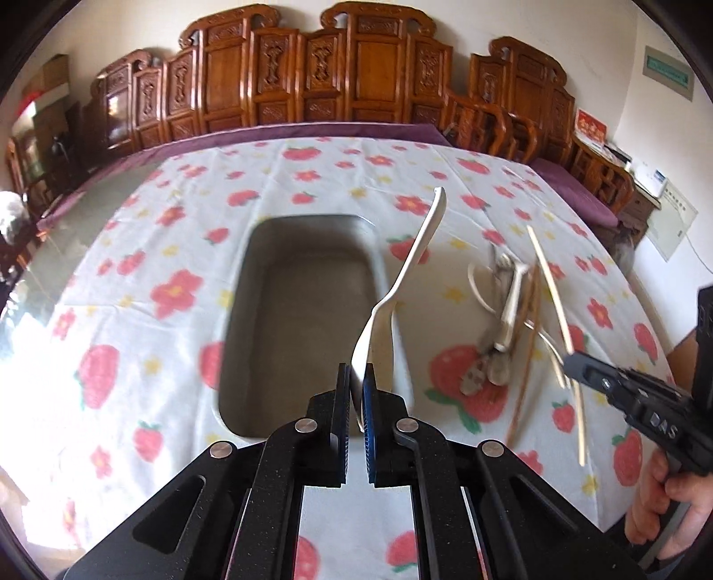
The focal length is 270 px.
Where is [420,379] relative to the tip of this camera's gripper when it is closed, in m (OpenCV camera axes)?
(0.055, 0.030, 0.091)

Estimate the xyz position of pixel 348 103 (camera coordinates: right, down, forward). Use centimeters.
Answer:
(-3.4, -89.4, 98.7)

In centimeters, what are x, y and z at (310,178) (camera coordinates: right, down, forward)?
(-7.6, -21.0, 42.4)

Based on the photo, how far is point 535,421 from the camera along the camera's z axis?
0.20 m

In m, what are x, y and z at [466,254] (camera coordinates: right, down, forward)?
(0.141, -0.062, 0.325)

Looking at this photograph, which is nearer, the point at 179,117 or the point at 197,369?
the point at 197,369

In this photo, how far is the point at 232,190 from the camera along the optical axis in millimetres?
398

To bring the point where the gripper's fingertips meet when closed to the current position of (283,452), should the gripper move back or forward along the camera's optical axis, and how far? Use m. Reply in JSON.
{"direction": "back", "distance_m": 0.063}

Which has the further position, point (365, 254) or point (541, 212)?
point (541, 212)

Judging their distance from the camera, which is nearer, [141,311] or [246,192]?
[141,311]

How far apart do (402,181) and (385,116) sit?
34.56 inches

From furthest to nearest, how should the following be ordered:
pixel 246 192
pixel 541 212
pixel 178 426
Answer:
pixel 541 212
pixel 246 192
pixel 178 426

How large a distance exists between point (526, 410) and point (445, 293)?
0.15m

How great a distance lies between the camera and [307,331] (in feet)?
0.80

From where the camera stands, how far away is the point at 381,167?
46.6 cm

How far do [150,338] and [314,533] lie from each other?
9.31 inches

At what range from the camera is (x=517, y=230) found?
37.8cm

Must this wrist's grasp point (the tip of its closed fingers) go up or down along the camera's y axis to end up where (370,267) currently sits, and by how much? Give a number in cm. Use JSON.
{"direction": "up", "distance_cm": 7.3}

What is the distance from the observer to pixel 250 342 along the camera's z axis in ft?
0.75

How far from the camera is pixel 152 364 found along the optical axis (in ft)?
0.68

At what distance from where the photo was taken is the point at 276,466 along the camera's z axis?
61mm

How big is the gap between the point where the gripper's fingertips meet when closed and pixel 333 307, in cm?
13.6

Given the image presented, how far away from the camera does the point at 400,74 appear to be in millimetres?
896

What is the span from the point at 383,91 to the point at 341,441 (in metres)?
1.33

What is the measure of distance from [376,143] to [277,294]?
482 mm

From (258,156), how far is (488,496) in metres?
0.61

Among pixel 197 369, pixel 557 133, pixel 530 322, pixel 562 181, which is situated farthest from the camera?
pixel 557 133
